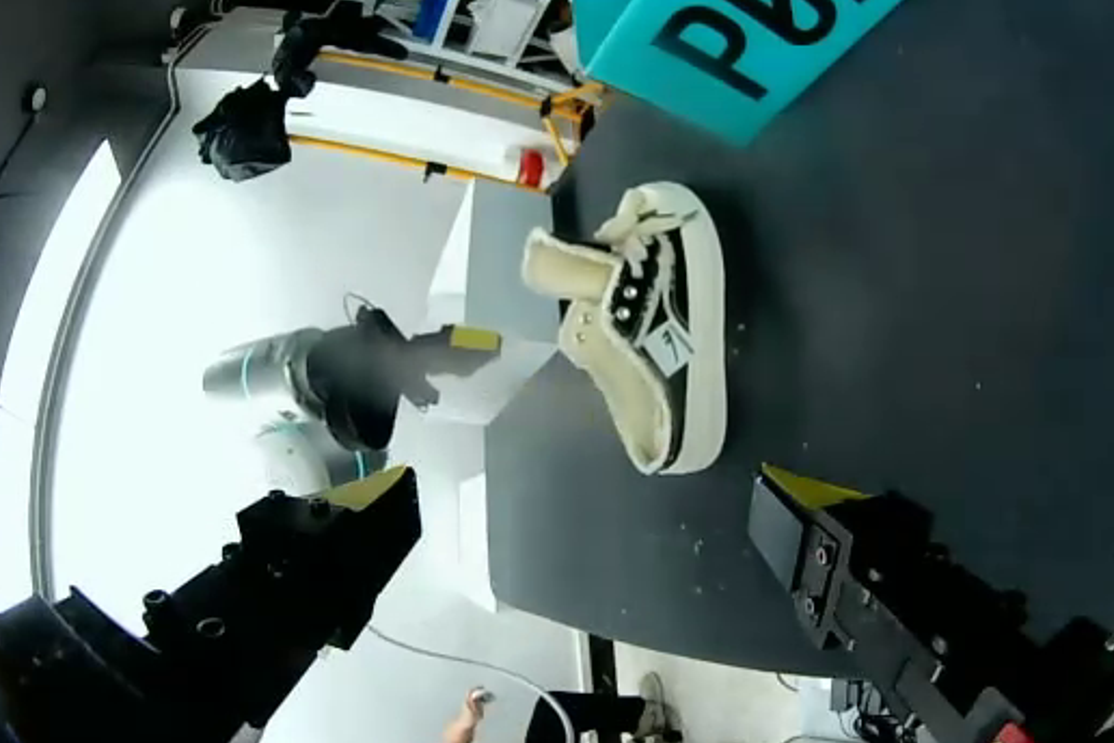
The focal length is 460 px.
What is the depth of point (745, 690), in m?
0.883
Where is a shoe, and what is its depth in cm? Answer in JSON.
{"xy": [640, 344], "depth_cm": 33.2}
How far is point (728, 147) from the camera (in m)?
0.376
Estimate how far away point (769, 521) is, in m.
0.083
